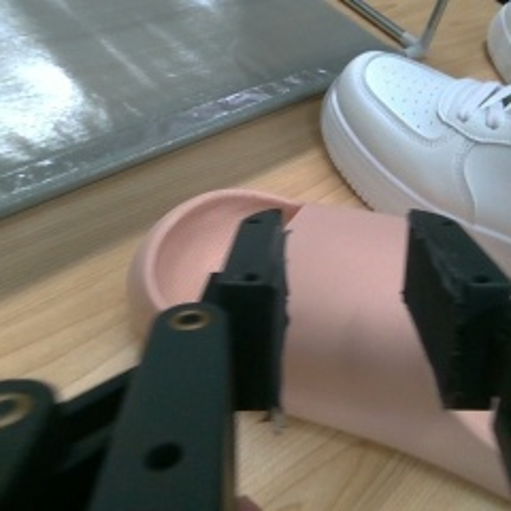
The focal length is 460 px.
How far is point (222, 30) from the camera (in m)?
0.377
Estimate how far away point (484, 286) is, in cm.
8.0
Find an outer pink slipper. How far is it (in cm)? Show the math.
Position in the image: (358, 388)
Opposite edges: (305, 419), (383, 216)
Size in pixels = √((383 − 305)² + (419 − 216)²) = 217 px
Real size ≈ 9.3 cm
Depth = focal length × real size / size in pixels = 460 × 9.3 / 217 = 19.7 cm
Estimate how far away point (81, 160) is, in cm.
26.4
